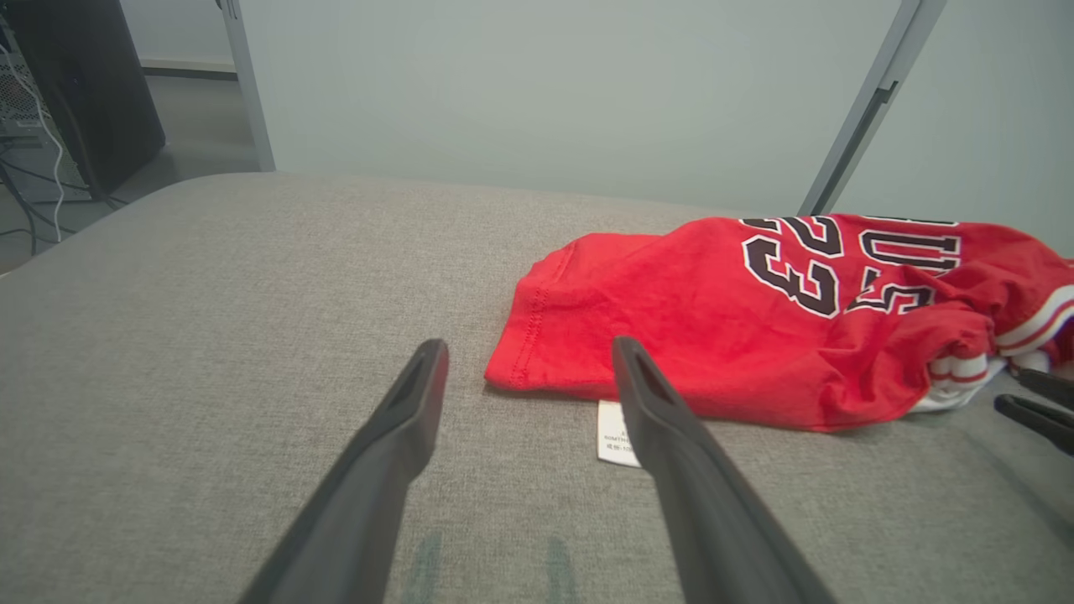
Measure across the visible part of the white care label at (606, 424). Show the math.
Real size ~ 3.2 cm
Edges: (599, 401), (620, 464)
Apparent size = sqrt((620 - 599)**2 + (464 - 401)**2) = 66 px
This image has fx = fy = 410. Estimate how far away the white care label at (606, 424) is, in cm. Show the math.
Distance = focal length * real size / apparent size = 410 * 3.2 / 66 = 19.9 cm
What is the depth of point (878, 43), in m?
0.598
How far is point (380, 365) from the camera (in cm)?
20.9
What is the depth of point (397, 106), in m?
0.646
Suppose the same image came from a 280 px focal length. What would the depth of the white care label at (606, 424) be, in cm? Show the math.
Distance = focal length * real size / apparent size = 280 * 3.2 / 66 = 13.6 cm
